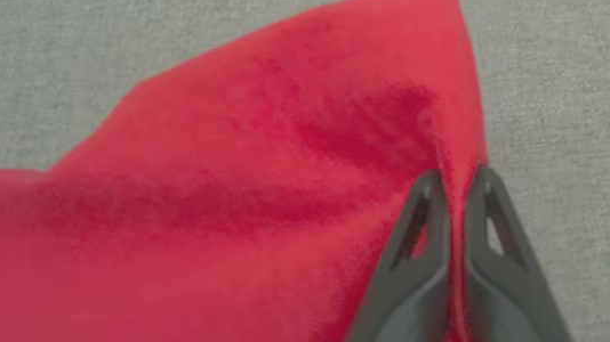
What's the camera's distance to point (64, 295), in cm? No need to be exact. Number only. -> 16
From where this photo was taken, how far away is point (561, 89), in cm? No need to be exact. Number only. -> 20
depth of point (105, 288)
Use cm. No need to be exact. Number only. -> 16
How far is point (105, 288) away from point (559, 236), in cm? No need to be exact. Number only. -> 13
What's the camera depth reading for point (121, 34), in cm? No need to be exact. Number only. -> 24
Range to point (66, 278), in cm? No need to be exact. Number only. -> 16
